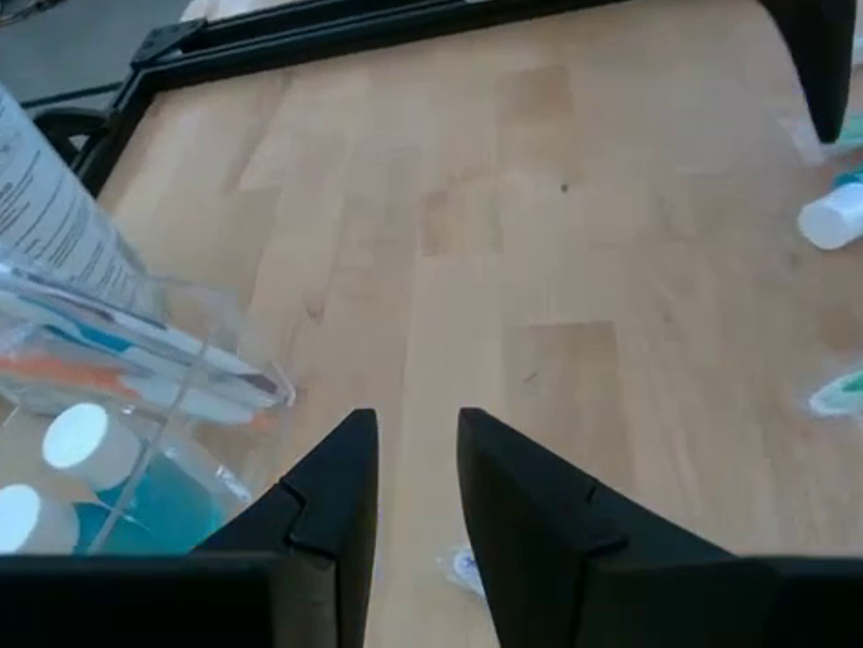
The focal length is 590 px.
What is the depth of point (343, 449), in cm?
8.7
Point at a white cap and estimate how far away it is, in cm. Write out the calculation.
Location: (842, 216)
Edge pixels: (830, 192), (855, 238)
Apparent span = √((855 - 830)² + (238 - 192)²) = 52 px
True span ≈ 2.2 cm
Depth = focal length × true span / apparent span = 590 × 2.2 / 52 = 25.0 cm
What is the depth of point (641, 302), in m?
0.27
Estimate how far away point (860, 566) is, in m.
0.04
